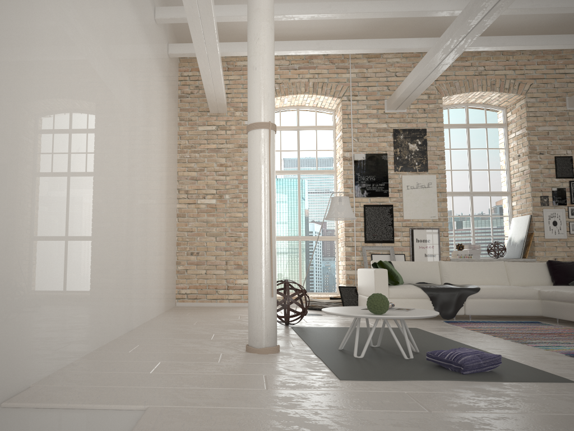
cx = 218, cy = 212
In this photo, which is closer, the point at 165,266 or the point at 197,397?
the point at 197,397

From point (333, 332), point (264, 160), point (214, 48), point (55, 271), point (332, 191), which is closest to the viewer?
point (55, 271)

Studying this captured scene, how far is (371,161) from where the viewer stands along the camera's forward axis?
29.2ft

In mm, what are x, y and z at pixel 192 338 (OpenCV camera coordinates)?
(-250, 1223, 4886)

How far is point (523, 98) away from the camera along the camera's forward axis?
29.3 feet

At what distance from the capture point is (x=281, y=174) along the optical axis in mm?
9668

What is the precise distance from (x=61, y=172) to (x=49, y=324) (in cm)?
102

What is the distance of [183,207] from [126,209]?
3.77m

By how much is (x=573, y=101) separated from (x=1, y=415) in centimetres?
997

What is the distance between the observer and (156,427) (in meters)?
2.17

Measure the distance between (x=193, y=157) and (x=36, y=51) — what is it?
611cm

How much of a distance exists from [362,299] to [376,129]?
328cm

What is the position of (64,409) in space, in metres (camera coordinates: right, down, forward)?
(-0.77, 0.99, 2.51)

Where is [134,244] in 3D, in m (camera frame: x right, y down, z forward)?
(-0.95, 0.36, 5.64)

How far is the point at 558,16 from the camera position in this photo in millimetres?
8180

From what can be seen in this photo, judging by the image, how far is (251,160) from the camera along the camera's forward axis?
424cm

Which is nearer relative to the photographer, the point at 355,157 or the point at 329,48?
the point at 329,48

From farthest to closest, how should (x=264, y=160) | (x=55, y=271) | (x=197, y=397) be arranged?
(x=264, y=160)
(x=55, y=271)
(x=197, y=397)

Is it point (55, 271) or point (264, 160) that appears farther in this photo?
point (264, 160)

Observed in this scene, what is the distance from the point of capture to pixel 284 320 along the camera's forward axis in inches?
239

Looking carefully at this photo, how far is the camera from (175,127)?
886 cm

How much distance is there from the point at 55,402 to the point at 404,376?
210cm

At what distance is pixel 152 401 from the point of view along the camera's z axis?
260cm
